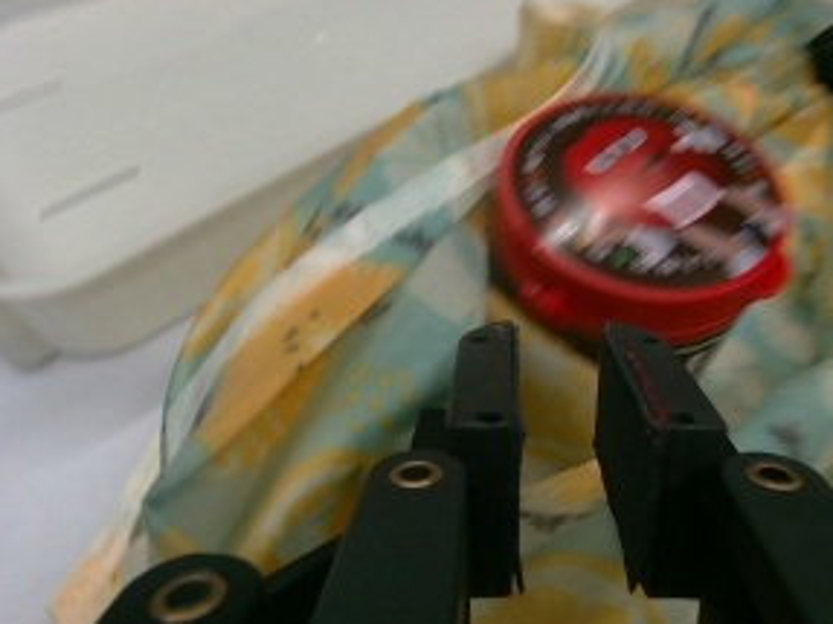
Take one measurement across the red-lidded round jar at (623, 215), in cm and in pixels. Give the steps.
Actual size ≈ 6.1 cm
Edge pixels: (495, 198), (789, 237)
Apparent size = √((789 - 495)² + (237 - 198)²) = 297 px
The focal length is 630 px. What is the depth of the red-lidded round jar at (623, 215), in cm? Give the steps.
Depth = focal length · actual size / apparent size = 630 · 6.1 / 297 = 12.9 cm
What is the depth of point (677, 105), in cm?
14.2
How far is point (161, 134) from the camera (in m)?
0.233
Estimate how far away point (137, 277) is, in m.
0.166
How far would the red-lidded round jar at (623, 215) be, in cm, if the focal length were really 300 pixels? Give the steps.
Depth = focal length · actual size / apparent size = 300 · 6.1 / 297 = 6.2 cm
